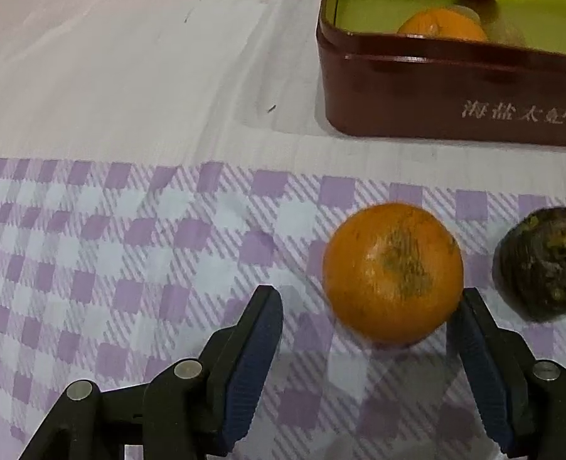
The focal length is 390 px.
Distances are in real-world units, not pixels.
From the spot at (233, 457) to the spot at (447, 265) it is 9.2 cm.
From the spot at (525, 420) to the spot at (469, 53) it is 10.5 cm.
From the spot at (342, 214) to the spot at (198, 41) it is 13.2 cm.
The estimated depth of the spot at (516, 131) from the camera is 12.9 cm.
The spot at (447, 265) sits 9.6 cm from the camera.
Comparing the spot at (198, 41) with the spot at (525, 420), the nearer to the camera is the spot at (525, 420).
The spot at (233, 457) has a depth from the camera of 11.3 cm.
